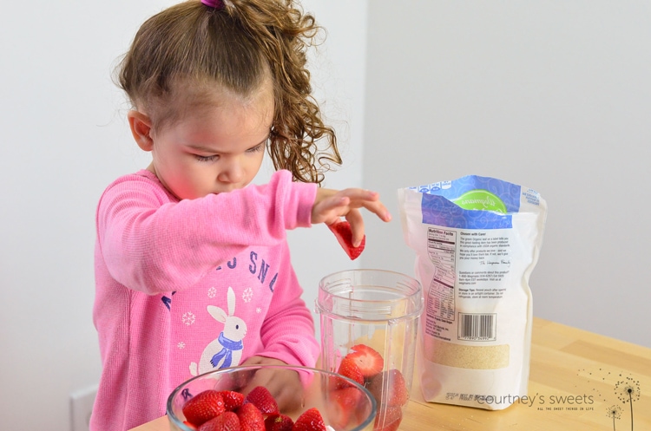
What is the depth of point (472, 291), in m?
0.745
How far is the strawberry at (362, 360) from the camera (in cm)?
68.9
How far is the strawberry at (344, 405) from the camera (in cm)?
60.4
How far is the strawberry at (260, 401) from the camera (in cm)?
60.0
